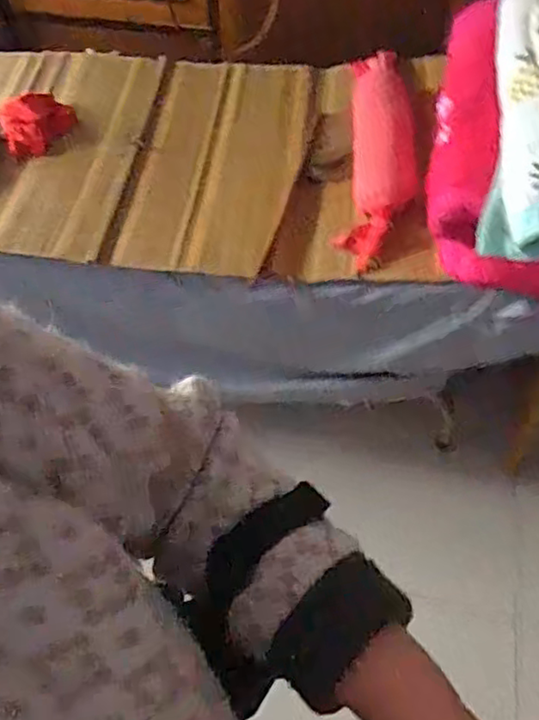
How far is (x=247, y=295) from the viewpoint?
1.10 meters

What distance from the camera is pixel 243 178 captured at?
1.36m

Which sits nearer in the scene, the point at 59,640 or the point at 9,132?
the point at 59,640

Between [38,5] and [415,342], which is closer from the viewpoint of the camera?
[415,342]

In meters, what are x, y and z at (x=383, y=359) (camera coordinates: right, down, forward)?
(0.210, -0.004, 1.196)

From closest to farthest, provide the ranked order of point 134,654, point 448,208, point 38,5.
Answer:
point 134,654 < point 448,208 < point 38,5

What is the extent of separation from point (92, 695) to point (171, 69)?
4.192 ft

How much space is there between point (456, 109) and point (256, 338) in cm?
50.6

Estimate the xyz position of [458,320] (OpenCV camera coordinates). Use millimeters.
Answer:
(311, -68, 1072)

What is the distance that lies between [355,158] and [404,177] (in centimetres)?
12.8

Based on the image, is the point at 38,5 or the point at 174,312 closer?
the point at 174,312

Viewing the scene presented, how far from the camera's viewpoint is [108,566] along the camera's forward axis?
221 mm

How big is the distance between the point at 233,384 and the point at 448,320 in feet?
1.49

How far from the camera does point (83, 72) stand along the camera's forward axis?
131.7 centimetres

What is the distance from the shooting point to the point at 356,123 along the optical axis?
47.89 inches

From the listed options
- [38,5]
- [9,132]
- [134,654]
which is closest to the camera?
[134,654]

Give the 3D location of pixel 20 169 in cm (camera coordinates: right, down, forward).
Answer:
(-48.4, -37.2, 118.9)

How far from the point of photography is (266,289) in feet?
3.59

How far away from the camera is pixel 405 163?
113.2cm

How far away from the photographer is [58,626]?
20.8 cm

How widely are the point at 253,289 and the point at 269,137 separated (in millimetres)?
452

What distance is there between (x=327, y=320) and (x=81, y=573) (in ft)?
3.04

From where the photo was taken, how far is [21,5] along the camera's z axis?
1.53m
